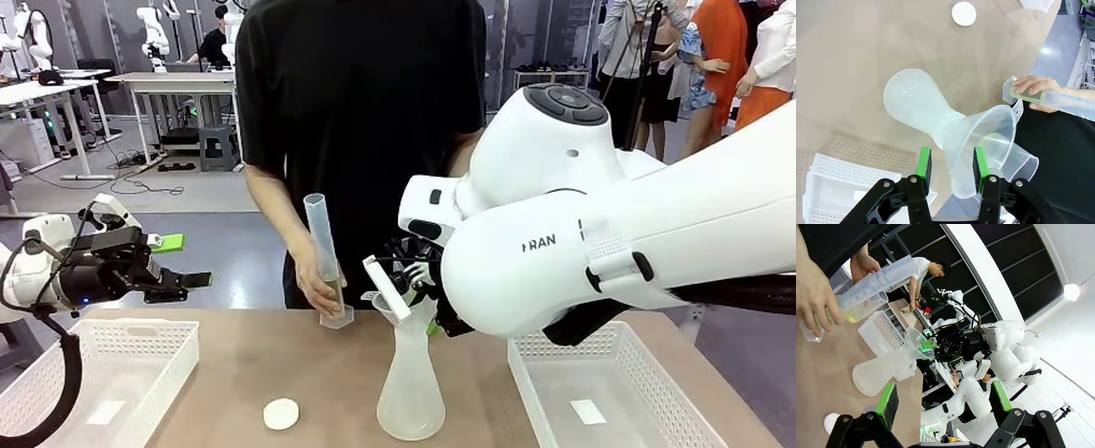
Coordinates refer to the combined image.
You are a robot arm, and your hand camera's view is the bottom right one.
- What is the distance between the camera and the flask at x=873, y=375? Measure in meters.
- Depth: 0.42 m.
- How far off is pixel x=1065, y=340 from whoever took this picture? Measure in meters.
- Around 3.16 m.
- Camera-to-pixel x=1080, y=388 range? Measure in meters.
- Around 1.98 m.
- Which of pixel x=960, y=437 and pixel x=962, y=393 is the camera farther from?
- Pixel x=960, y=437 lies farther out.
- Which is closer to the camera if you compare pixel x=934, y=252 and pixel x=1066, y=390?
- That's pixel x=1066, y=390.
- What's the straight distance from pixel x=1066, y=390 over to pixel x=1080, y=388? Measure in meters.
- About 0.26 m.
- In this picture, how far from the camera is pixel x=942, y=250? Measure in meters.
- Approximately 4.03 m.
